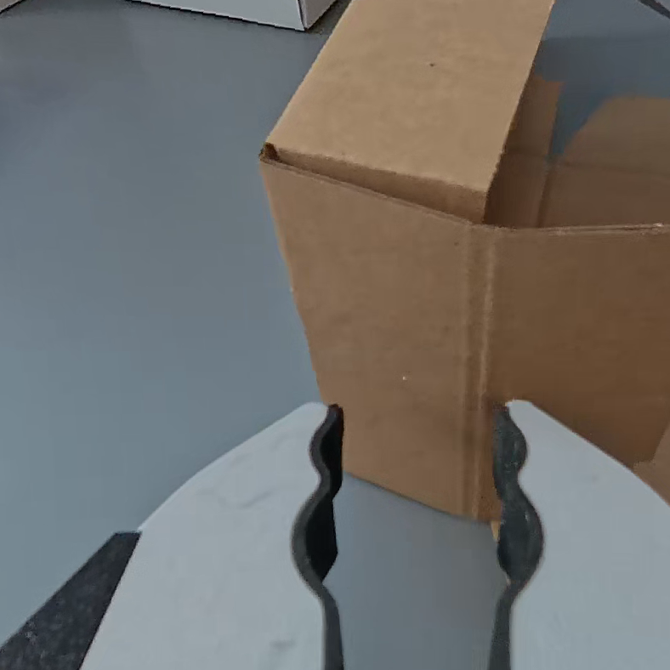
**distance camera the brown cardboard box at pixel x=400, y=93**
13 cm

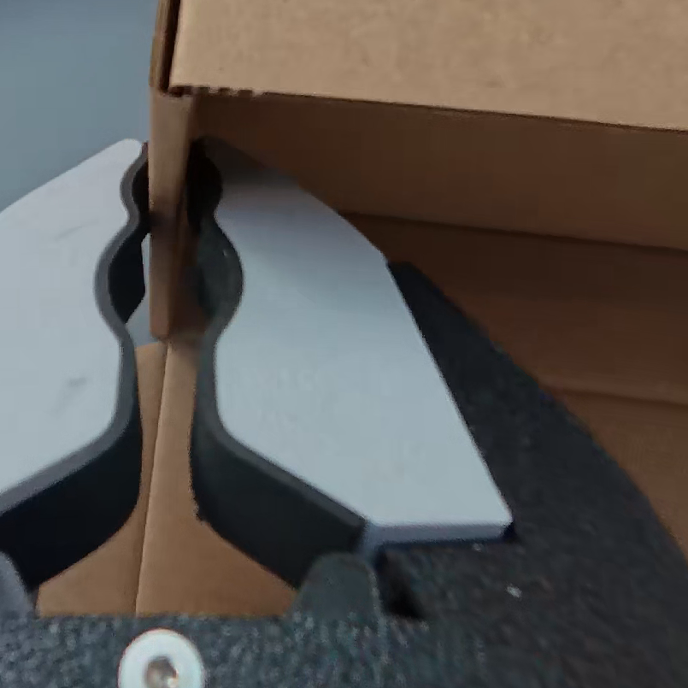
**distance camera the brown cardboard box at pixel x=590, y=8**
9 cm

